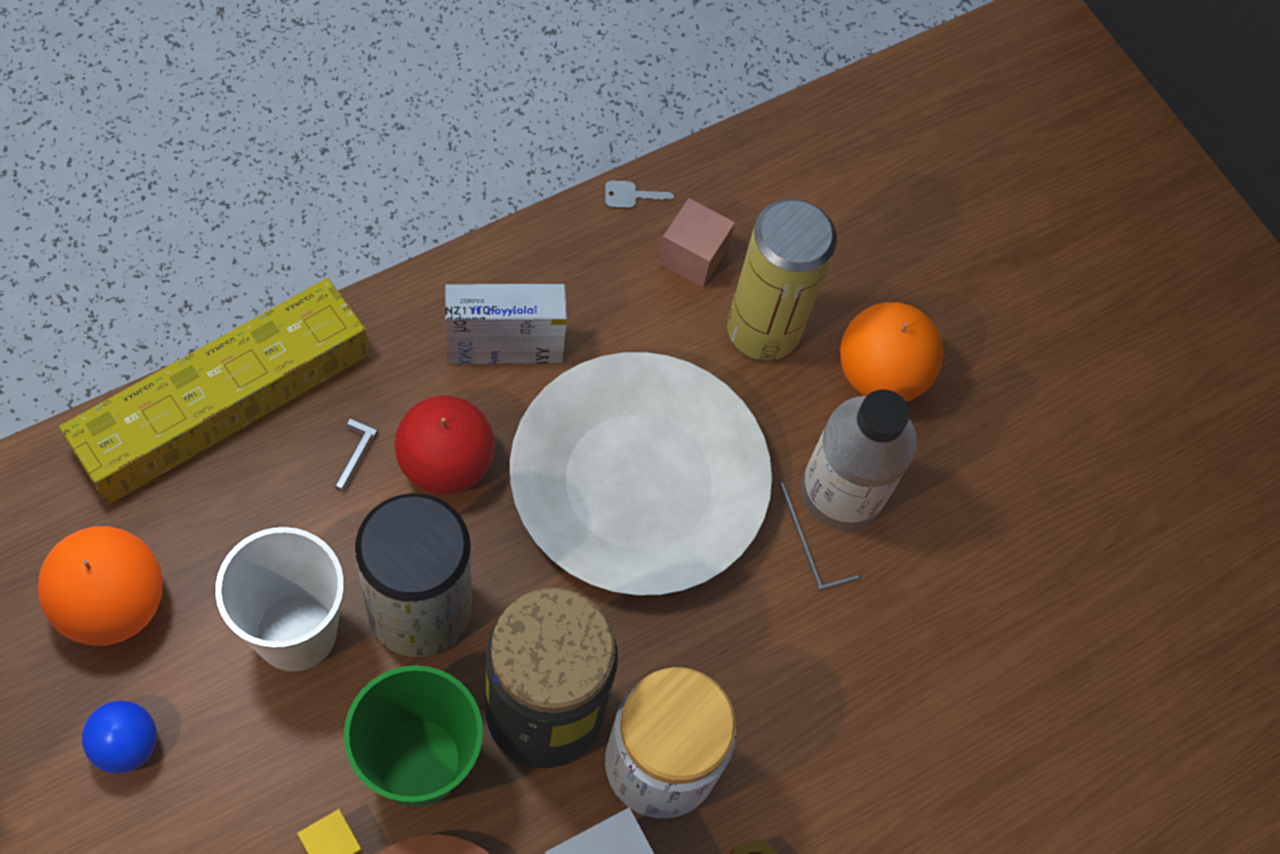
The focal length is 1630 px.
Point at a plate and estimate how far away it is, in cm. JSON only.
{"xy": [640, 473], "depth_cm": 109.3}
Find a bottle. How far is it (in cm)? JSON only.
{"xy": [859, 460], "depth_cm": 100.7}
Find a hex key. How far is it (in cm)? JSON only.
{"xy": [357, 453], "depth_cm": 107.8}
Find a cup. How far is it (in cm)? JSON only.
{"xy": [413, 734], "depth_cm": 100.8}
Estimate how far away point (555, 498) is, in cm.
107.6
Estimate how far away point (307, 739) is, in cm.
100.5
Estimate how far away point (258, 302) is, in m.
1.859
